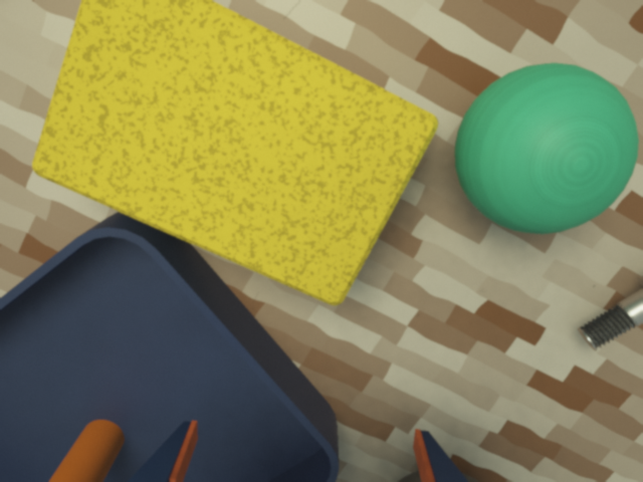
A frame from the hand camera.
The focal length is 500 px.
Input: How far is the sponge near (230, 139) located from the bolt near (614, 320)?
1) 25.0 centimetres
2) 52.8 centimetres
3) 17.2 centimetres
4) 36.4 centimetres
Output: 3
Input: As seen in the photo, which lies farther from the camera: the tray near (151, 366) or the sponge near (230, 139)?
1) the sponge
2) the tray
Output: 2
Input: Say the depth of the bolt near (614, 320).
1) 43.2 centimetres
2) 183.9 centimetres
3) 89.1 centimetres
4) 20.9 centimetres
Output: 4
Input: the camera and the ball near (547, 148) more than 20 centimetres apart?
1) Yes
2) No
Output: 2
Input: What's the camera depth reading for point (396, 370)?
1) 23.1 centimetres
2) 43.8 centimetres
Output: 1
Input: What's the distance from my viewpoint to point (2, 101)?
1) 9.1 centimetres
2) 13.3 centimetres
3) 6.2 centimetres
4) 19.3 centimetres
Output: 4
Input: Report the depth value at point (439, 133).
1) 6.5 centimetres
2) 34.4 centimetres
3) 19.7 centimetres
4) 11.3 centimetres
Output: 3
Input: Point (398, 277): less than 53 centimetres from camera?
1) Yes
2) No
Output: 1
